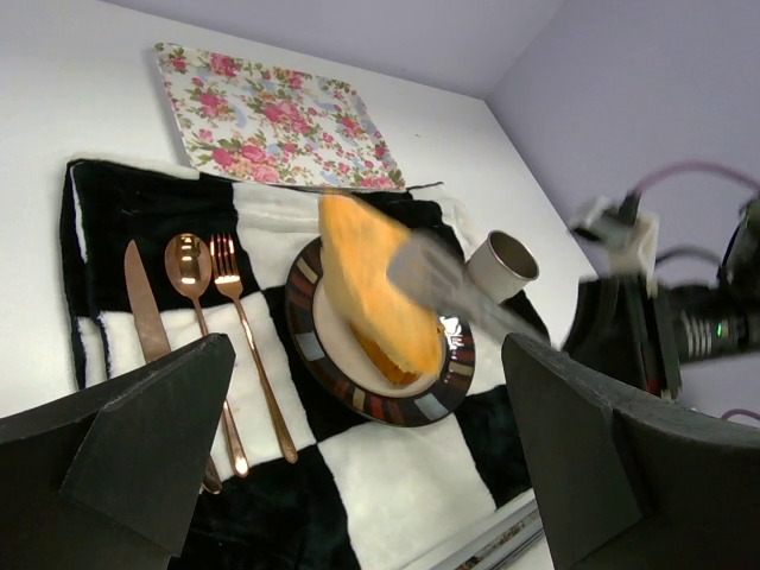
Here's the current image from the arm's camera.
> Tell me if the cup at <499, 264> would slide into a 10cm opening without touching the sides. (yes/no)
yes
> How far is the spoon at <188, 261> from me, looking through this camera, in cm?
39.3cm
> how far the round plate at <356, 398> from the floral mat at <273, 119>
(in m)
0.381m
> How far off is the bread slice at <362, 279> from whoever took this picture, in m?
0.342m
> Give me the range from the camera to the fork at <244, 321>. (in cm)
40.6cm
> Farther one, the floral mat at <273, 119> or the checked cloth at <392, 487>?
the floral mat
